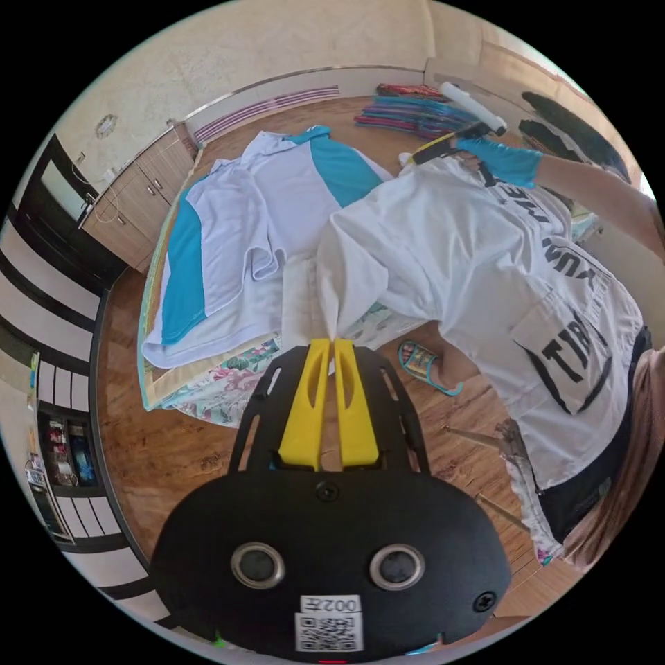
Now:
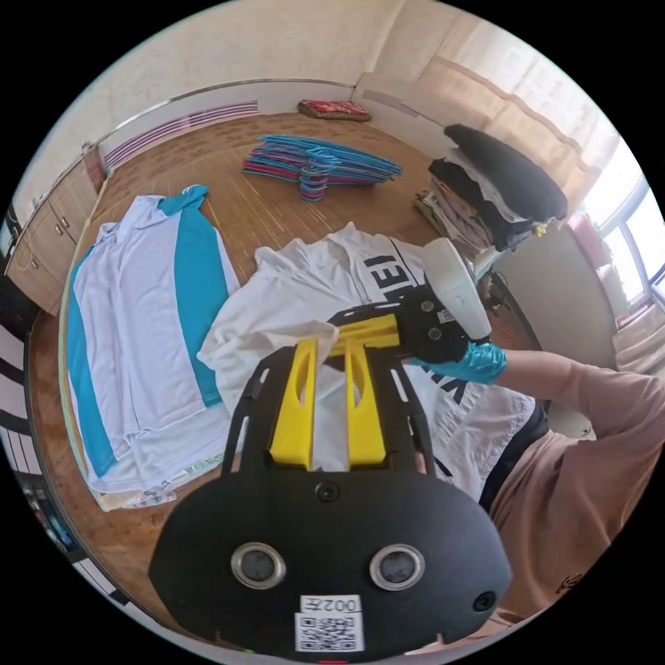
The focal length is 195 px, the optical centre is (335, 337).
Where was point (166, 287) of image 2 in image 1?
[310, 175]
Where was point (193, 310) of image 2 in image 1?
[344, 185]
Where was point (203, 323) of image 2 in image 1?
[357, 191]
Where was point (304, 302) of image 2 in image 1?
[452, 189]
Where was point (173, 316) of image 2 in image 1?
[321, 189]
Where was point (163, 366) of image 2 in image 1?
[309, 217]
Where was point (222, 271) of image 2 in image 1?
[369, 167]
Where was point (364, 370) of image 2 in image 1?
moved
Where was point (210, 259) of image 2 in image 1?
[353, 161]
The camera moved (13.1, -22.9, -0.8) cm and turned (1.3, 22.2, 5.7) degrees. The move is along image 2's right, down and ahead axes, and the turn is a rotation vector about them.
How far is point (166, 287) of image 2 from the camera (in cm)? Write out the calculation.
Match in image 1: (310, 175)
Lens distortion: too large to triangulate
Depth by eye ≈ 30.3 cm
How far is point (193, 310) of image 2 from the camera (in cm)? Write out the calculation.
Match in image 1: (344, 185)
Lens distortion: too large to triangulate
Depth by eye ≈ 30.0 cm
